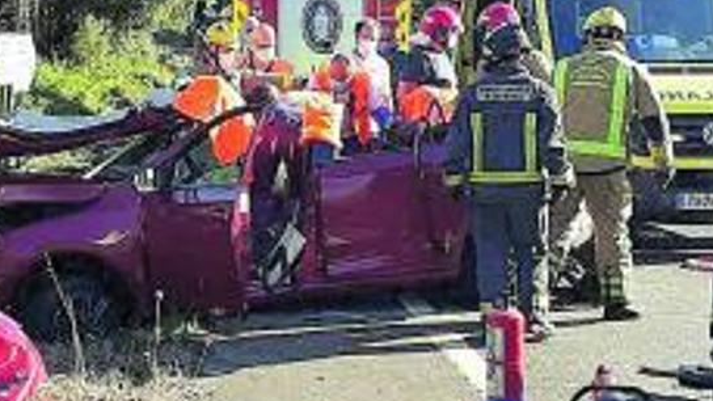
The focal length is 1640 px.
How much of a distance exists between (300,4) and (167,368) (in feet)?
47.8

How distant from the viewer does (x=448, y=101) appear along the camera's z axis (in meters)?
11.8

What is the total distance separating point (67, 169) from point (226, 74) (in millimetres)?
2660

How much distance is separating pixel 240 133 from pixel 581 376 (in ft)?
8.79

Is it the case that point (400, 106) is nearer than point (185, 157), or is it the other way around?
point (185, 157)

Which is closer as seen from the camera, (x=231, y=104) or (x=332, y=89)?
(x=231, y=104)

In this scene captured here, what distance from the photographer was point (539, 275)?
9753mm

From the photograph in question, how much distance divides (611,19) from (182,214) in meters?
3.06

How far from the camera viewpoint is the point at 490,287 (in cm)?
927

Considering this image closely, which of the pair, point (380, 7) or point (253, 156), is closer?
point (253, 156)

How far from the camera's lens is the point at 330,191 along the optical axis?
1064cm

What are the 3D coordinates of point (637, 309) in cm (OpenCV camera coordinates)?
(190, 74, 1099)

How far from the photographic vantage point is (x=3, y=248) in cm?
975

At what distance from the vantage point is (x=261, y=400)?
8545 millimetres

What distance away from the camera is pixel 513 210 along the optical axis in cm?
929

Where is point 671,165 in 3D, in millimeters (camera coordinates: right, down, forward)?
(2087, -230, 10799)

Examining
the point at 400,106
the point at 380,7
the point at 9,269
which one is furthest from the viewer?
the point at 380,7

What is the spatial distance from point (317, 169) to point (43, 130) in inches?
73.1

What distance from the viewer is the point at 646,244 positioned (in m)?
14.5

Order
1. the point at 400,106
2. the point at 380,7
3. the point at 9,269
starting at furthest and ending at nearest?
the point at 380,7 → the point at 400,106 → the point at 9,269

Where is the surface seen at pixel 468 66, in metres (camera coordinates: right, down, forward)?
(1.12, -1.34, 16.31)

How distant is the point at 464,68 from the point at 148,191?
22.9 ft

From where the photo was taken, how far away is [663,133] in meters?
10.5
